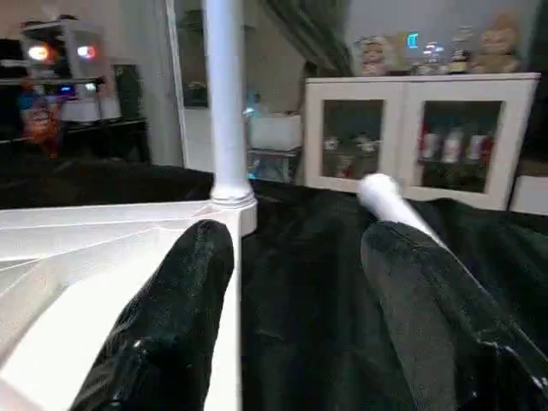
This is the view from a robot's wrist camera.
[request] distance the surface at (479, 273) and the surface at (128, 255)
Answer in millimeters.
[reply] 402 mm.
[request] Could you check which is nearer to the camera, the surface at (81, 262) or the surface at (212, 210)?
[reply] The surface at (81, 262).
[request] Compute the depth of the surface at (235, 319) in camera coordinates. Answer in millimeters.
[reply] 275 mm.
